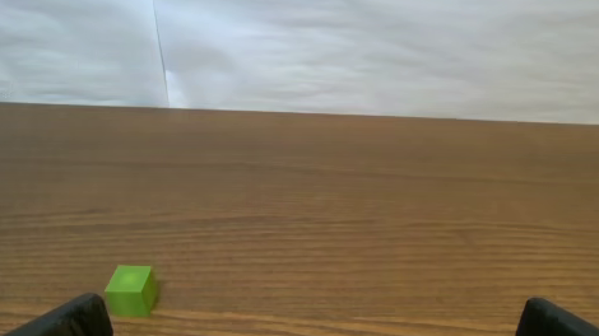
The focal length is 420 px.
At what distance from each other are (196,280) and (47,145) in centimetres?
33.1

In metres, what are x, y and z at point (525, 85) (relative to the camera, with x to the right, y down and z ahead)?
(0.325, -0.118, 0.594)

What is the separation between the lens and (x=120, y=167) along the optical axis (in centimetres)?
49.3

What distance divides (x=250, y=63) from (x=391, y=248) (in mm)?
358

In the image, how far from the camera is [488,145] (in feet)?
1.81

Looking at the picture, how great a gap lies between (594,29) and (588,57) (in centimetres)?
3.8

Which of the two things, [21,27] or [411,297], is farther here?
[21,27]

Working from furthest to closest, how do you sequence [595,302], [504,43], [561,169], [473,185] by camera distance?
1. [504,43]
2. [561,169]
3. [473,185]
4. [595,302]

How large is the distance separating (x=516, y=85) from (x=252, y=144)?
1.264 ft

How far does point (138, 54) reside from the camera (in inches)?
24.00

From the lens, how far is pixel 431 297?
1.054 ft

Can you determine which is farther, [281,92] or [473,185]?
[281,92]

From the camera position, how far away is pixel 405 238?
38.4 centimetres

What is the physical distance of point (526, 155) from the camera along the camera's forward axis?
1.735 ft

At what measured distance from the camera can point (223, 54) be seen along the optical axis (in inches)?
23.72

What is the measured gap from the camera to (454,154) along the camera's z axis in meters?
0.53

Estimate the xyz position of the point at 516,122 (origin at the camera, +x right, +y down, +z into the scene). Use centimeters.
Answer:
(32.4, -6.7, 61.4)

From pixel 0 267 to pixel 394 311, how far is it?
32.4 centimetres

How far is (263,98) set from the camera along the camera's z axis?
0.63 metres

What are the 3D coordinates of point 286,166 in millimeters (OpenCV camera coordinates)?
(-15, -2, 501)

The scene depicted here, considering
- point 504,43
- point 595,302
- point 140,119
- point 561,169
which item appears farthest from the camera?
point 140,119

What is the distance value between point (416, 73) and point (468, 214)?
0.838 feet

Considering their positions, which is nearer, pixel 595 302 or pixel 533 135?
pixel 595 302
